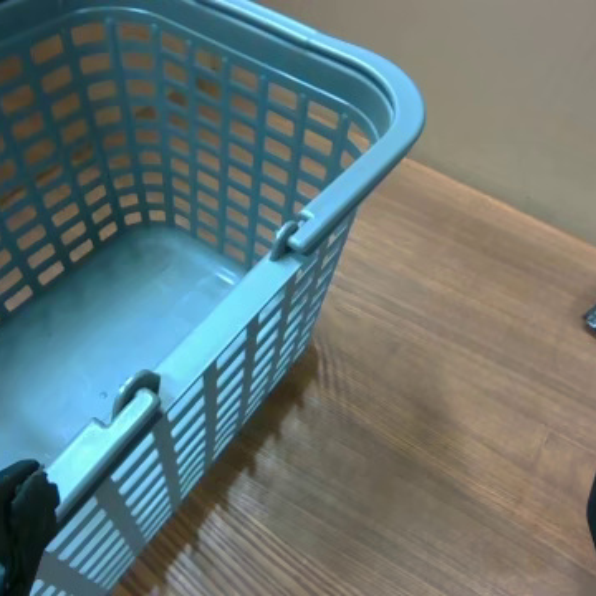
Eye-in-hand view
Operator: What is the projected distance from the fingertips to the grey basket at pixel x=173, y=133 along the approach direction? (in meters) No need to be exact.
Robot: 0.42 m
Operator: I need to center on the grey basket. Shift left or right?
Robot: Left
